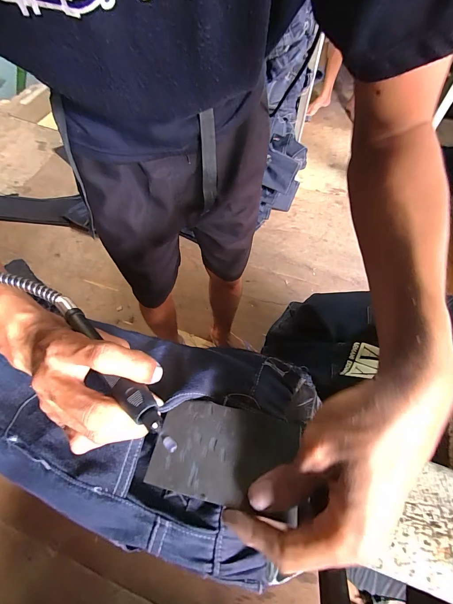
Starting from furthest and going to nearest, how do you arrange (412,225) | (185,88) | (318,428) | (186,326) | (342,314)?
1. (186,326)
2. (342,314)
3. (185,88)
4. (412,225)
5. (318,428)

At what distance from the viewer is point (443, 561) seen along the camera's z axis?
9.27 inches

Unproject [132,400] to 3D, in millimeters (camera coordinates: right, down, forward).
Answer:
(-60, 63, 187)

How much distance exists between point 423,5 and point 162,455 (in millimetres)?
353

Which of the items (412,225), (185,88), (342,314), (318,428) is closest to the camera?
(318,428)

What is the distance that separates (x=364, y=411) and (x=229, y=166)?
1.508ft

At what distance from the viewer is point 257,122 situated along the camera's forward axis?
49.0 centimetres

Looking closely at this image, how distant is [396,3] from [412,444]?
26.8cm

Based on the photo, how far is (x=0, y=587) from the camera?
91.8cm

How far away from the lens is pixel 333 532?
0.520ft

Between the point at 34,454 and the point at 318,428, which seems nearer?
the point at 318,428

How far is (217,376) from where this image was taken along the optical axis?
0.271 meters

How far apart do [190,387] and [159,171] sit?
36.9cm

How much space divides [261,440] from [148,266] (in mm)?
500

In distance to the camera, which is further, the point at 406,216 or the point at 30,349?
the point at 30,349

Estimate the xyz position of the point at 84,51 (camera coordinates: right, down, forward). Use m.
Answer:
(-0.106, -0.187, 0.220)

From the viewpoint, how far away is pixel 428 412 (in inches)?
6.44

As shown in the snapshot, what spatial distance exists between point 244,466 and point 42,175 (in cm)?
231.9

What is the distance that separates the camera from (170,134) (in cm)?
43.2

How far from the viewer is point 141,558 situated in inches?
37.99

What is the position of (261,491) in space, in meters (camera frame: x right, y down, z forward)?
(0.023, 0.127, 0.197)

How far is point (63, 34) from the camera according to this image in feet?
0.672

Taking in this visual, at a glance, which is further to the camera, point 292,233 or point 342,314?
point 292,233
